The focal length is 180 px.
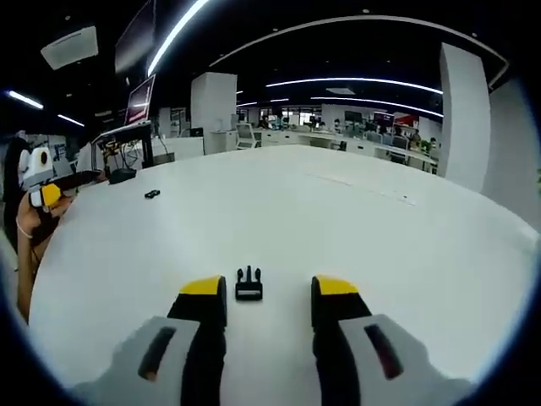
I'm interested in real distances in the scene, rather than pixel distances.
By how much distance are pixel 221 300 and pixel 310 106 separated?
606.6 cm

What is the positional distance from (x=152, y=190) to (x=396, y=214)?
0.445 m

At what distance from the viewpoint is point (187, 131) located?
463.8 centimetres

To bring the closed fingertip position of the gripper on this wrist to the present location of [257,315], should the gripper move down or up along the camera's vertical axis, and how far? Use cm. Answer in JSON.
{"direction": "down", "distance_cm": 2.1}

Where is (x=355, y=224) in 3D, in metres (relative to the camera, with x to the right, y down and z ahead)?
(0.110, 0.028, 0.209)

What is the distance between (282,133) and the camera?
2.812m

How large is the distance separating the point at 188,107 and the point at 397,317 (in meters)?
6.179

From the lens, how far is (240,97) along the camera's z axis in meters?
5.224

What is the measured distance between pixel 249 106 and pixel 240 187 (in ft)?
19.578

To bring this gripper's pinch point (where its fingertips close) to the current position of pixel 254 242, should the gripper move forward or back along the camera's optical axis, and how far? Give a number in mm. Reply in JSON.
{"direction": "forward", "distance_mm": 52}

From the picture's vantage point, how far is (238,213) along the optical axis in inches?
9.31

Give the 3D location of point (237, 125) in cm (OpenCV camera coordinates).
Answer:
(-66.1, -156.2, 334.4)

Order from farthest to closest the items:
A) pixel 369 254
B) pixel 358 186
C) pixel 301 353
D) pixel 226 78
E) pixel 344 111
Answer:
pixel 344 111 → pixel 226 78 → pixel 358 186 → pixel 369 254 → pixel 301 353

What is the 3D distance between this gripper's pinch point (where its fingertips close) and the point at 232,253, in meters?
0.059

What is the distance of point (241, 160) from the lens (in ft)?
1.889

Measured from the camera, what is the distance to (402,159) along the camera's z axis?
132.10 inches

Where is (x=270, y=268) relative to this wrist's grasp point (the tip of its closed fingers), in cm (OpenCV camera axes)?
(-1.1, 0.1, 1.8)

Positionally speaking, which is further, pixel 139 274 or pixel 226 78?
pixel 226 78

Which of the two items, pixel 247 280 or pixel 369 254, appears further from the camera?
pixel 369 254

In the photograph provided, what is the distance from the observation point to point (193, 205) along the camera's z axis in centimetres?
25.7

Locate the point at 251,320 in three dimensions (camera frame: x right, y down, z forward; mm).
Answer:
(-12, 78, 100)

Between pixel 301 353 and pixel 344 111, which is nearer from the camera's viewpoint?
pixel 301 353

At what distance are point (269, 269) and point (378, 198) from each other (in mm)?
256

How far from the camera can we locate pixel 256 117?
5.420 meters

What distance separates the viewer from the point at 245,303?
11.3 centimetres

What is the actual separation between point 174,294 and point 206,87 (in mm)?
5366

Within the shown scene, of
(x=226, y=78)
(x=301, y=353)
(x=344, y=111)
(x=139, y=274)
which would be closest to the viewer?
(x=301, y=353)
